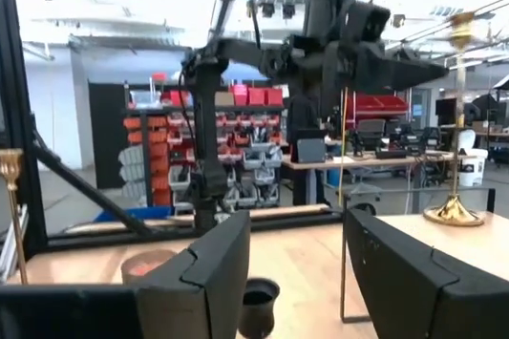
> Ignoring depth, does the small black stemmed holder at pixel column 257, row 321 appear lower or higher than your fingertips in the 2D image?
Lower.
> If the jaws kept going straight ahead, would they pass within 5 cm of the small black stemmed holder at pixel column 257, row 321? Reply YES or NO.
NO
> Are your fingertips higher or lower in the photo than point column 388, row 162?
Lower.
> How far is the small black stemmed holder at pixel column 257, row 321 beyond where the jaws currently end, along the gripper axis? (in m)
About 0.045 m.
